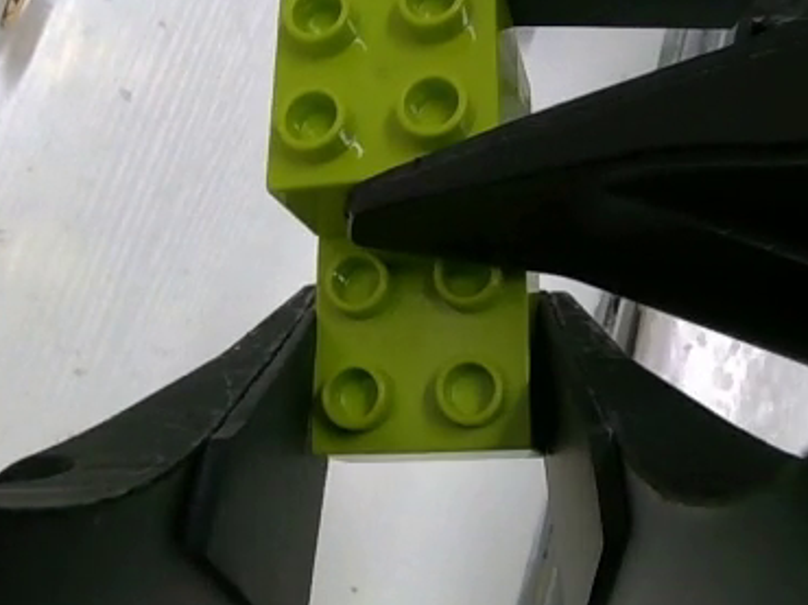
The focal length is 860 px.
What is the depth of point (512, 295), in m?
0.12
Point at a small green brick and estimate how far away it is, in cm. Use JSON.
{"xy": [420, 337], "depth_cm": 12.0}
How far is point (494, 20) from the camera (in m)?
0.12
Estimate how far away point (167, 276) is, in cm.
32.8
